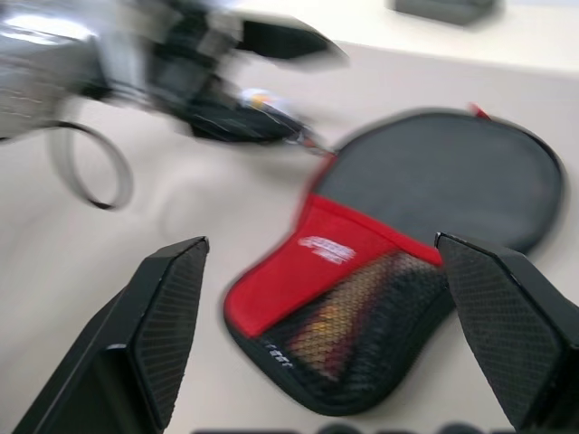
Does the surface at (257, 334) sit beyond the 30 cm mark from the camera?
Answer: Nope
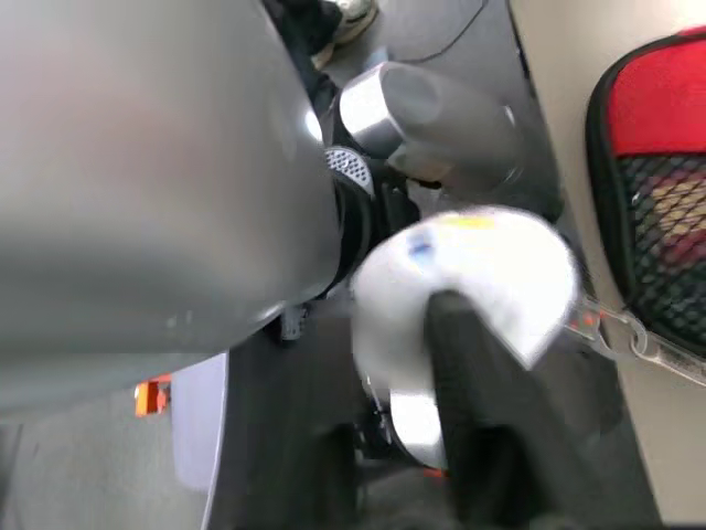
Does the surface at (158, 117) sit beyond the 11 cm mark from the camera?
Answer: Nope
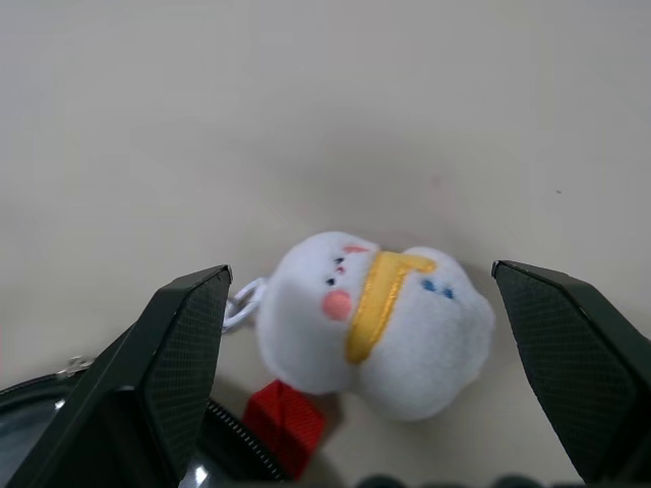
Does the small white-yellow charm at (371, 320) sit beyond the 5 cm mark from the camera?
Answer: Yep
